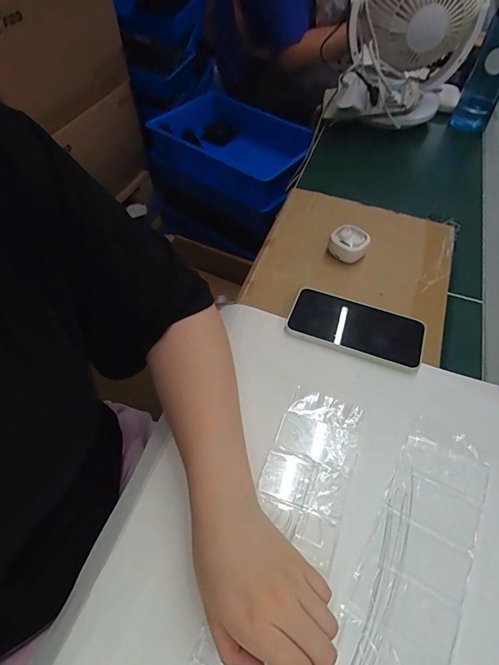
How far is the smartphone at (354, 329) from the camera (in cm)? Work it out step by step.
Edge pixels: (291, 309), (423, 349)
True span across the line of sight ≈ 16.2 cm
Apparent span = √((423 - 291)² + (349 - 309)²) = 138 px
Focal length ≈ 400 px
Distance = focal length × true span / apparent span = 400 × 16.2 / 138 = 47.0 cm
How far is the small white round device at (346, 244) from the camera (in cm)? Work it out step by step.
Edge pixels: (330, 235), (366, 251)
True span across the line of sight ≈ 5.3 cm
Apparent span = √((366 - 330)² + (251 - 235)²) = 39 px
Distance = focal length × true span / apparent span = 400 × 5.3 / 39 = 54.4 cm
